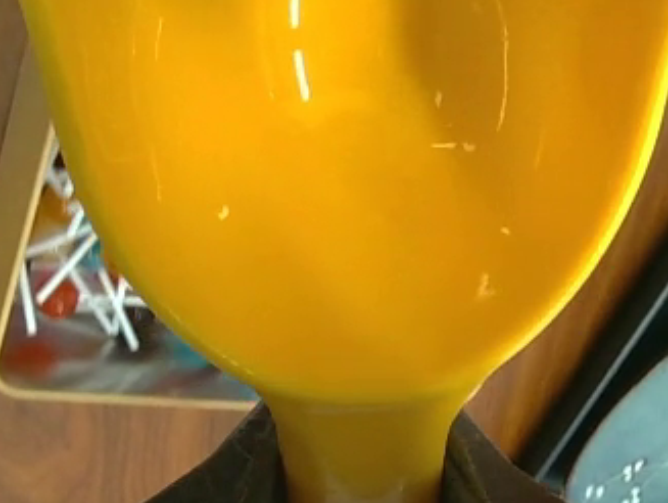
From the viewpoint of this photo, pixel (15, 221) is 8.8 in away.
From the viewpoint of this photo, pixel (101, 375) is 10.4 in away.
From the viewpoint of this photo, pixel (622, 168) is 3.4 in away.
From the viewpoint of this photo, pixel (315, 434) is 3.8 in away.
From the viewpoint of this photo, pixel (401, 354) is 3.6 in away.
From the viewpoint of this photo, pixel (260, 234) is 3.6 in away.
